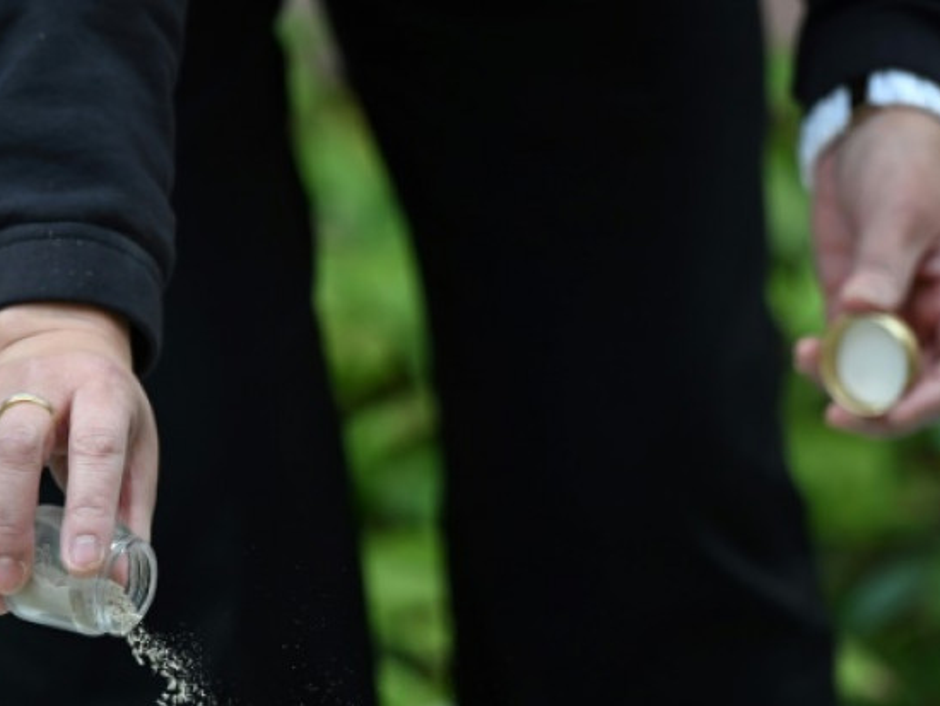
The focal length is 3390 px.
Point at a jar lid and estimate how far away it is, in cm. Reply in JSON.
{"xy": [869, 361], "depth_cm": 150.6}
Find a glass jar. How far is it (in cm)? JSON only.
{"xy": [86, 594], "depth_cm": 117.9}
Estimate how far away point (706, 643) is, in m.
1.523
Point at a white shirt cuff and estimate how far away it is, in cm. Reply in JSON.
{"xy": [884, 96], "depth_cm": 153.5}
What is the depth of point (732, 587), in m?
1.516
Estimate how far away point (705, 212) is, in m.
1.495
